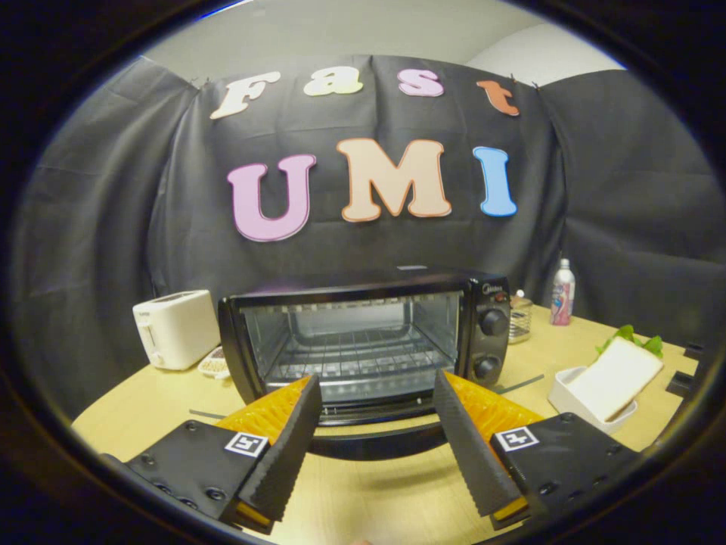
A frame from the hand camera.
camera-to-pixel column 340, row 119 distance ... 70.9 cm
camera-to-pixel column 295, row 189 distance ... 72.1 cm
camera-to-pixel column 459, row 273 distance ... 30.6 cm
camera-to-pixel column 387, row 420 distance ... 25.6 cm
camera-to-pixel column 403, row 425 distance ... 24.7 cm
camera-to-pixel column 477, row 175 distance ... 76.1 cm
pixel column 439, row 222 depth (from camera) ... 76.5 cm
